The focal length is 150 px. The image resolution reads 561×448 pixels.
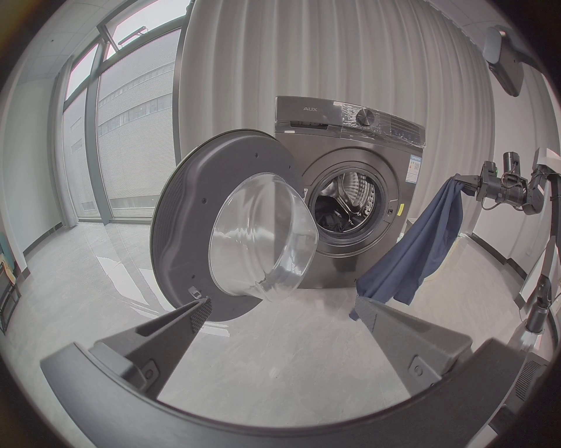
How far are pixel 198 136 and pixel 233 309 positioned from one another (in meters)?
1.05

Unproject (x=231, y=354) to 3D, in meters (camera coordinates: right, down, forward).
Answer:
(-0.187, 0.499, 0.446)

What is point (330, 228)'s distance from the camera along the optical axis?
691 millimetres

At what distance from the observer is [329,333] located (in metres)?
0.54

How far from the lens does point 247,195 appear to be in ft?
0.85

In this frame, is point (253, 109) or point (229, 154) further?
point (253, 109)

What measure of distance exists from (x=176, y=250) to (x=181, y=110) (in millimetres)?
1111

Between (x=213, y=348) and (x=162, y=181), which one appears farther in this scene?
(x=162, y=181)

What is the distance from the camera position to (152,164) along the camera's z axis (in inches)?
41.55

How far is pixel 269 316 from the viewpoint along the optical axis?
2.015ft

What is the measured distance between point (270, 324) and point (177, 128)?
1.35 metres

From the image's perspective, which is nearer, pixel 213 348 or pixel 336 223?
pixel 213 348

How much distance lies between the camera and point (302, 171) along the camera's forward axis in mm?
496

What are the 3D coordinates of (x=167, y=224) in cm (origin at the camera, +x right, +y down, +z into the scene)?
(-15.2, 0.1, 17.6)

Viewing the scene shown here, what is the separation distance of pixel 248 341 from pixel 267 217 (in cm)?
53.3

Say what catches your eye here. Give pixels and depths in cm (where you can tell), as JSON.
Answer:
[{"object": "round door", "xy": [192, 192], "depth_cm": 18.2}, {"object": "navy blue fabric garment", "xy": [420, 251]}, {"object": "washing machine", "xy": [350, 140], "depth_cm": 43.5}]

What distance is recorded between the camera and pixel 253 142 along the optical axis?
0.24 metres

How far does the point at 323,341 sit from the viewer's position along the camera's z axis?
1.656 feet
